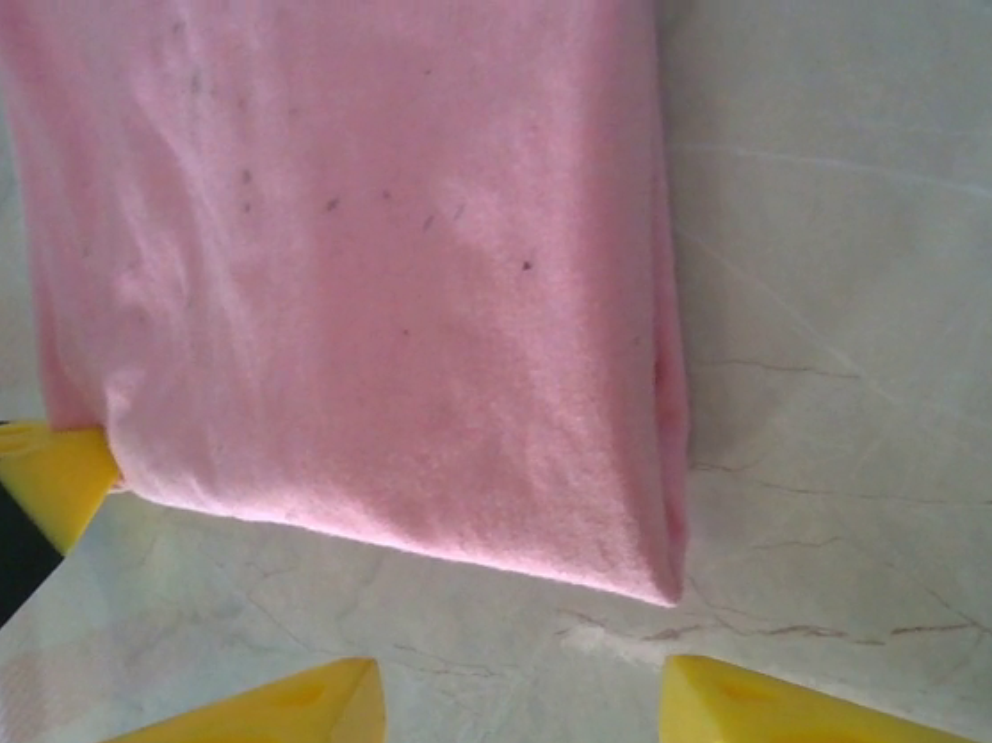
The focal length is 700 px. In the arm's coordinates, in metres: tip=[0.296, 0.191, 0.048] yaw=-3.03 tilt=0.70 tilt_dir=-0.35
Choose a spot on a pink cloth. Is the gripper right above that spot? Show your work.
Pink cloth: pixel (351, 239)
Spot straight below the gripper: (651, 597)
Error right in the picture ≈ -0.061 m
Error up in the picture ≈ 0.064 m
Picture right, in the arm's axes = (cos(yaw), sin(yaw)) = (cos(-3.03), sin(-3.03)) = (-0.994, -0.111)
Picture up, in the arm's axes = (-sin(yaw), cos(yaw)) = (0.111, -0.994)
Move = error right · picture right + error up · picture up = -0.061 · (-0.994, -0.111) + 0.064 · (0.111, -0.994) = (0.068, -0.057) m
Goal = tip + move = (0.296, 0.191) + (0.068, -0.057) = (0.364, 0.134) m
Length of the move = √(0.068² + (-0.057)²) = 0.089 m
Lined up (within 0.02 m)? 0.089 ≥ 0.02, so no
